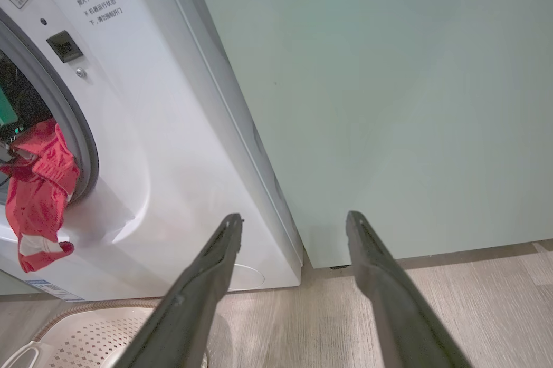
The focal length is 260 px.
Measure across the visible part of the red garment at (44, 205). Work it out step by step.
True size: about 17.0 cm
Edges: (32, 127), (53, 261)
Apparent size = sqrt((53 - 32)^2 + (261 - 127)^2) = 136 px
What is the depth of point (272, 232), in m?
0.38
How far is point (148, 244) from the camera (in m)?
0.40
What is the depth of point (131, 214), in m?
0.38
